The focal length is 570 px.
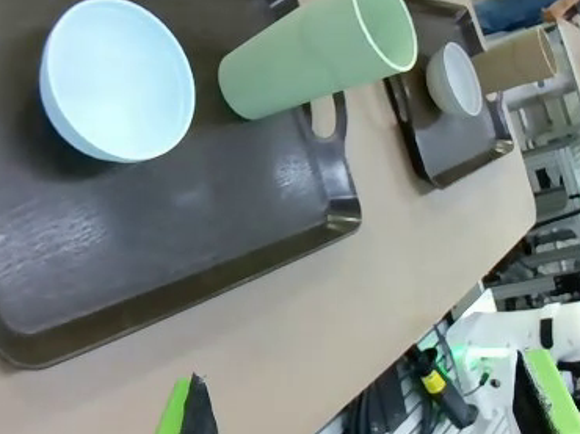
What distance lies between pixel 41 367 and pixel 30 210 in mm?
106

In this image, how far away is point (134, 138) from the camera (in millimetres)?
389

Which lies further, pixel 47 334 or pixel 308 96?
pixel 308 96

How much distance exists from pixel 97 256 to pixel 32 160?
84 millimetres

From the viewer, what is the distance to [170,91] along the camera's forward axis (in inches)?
16.05

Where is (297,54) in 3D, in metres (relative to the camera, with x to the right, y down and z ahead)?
(0.005, -0.130, 0.441)

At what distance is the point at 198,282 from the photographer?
18.23 inches

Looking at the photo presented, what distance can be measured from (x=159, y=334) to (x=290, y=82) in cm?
23.3

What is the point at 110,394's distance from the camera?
39.3 centimetres

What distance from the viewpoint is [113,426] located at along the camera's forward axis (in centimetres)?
38.8

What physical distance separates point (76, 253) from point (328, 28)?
0.249 m

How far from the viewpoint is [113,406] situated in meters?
0.392

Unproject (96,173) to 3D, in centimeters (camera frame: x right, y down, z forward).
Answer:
(-14.7, -3.2, 41.4)

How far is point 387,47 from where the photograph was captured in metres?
0.459

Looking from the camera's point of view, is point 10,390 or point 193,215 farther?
point 193,215

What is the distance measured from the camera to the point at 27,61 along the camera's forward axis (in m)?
0.376

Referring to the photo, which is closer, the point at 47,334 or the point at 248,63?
the point at 47,334

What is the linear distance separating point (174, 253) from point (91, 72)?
0.532 ft

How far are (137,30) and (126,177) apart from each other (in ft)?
0.382

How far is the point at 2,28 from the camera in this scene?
0.359m

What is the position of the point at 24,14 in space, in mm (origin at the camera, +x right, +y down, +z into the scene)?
(-202, -148, 377)
